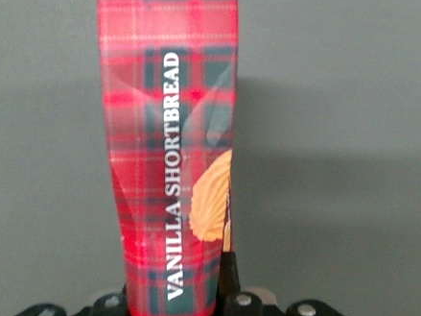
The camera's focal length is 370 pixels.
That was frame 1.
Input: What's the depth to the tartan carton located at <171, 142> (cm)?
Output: 9.3
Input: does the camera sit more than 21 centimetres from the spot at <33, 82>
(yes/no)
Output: Yes.
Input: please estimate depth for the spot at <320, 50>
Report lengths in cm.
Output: 28.2
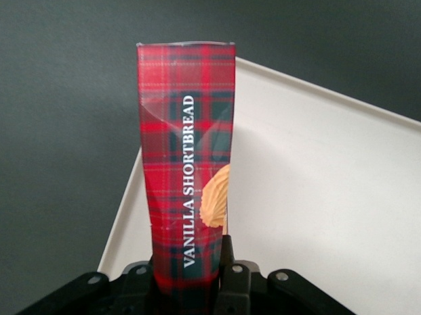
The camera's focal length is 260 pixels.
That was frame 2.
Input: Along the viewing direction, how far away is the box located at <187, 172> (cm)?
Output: 11.2
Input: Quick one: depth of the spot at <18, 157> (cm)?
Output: 25.7
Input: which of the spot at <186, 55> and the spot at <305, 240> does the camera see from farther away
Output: spot at <305, 240>
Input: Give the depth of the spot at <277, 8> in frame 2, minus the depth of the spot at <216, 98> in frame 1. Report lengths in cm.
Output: 17.5
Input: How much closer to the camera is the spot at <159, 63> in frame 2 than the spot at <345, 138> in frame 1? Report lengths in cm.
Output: 19.4
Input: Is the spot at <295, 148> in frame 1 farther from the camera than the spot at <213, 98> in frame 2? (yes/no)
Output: Yes.
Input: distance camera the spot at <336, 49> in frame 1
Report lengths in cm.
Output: 28.2
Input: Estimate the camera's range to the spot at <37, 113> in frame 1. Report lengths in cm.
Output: 29.4
